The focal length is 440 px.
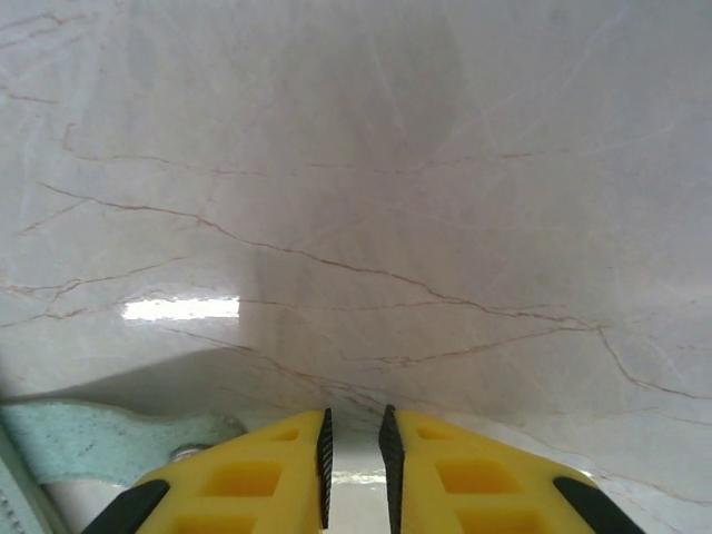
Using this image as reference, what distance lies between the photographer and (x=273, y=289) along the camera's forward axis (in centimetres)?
8.3

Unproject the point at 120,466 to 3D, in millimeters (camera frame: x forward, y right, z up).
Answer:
(97, -51, -44)

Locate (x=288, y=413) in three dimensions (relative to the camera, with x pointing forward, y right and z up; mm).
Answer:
(93, -13, -31)

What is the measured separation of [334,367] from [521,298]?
0.127 ft

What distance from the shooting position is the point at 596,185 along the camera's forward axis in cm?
7.4

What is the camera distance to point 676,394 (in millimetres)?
89

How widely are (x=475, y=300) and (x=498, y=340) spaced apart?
0.033ft

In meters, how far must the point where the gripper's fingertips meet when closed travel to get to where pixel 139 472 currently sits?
0.050

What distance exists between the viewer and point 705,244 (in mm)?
77

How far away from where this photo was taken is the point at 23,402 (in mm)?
93

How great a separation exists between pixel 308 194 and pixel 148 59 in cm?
3.3

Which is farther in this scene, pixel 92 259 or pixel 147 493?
pixel 92 259

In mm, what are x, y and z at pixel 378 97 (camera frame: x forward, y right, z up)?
(70, 5, 27)

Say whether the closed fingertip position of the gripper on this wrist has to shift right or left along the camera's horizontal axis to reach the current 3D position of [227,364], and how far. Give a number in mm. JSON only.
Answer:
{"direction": "left", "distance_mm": 27}

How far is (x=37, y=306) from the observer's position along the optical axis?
0.085m

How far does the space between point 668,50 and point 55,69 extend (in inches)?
3.79

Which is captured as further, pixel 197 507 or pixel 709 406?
pixel 709 406

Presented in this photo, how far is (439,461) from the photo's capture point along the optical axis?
69 millimetres

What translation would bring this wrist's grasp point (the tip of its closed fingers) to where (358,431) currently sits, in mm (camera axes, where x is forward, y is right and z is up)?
(1, 0, 0)

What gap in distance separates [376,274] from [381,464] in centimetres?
4.6

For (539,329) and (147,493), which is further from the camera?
(539,329)

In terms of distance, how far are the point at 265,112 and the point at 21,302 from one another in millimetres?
61

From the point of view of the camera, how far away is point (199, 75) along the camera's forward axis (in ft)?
0.227

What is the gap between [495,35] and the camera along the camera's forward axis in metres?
0.066
